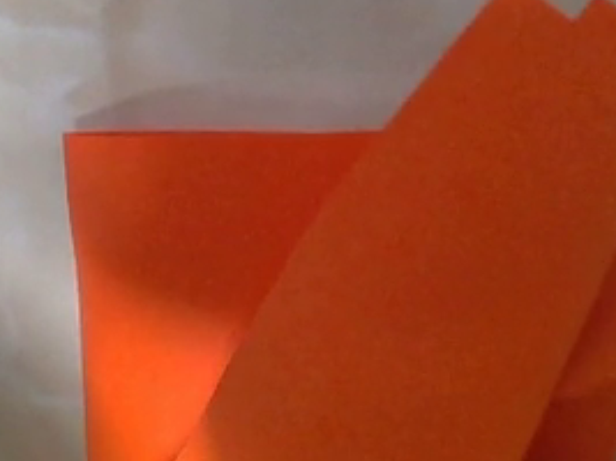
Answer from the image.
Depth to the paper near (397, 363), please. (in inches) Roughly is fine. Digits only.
3
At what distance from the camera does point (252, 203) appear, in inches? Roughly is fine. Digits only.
4
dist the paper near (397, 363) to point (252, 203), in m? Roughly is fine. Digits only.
0.03
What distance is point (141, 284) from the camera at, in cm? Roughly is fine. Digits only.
11
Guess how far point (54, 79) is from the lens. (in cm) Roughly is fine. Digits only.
12
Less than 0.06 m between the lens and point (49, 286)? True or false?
false
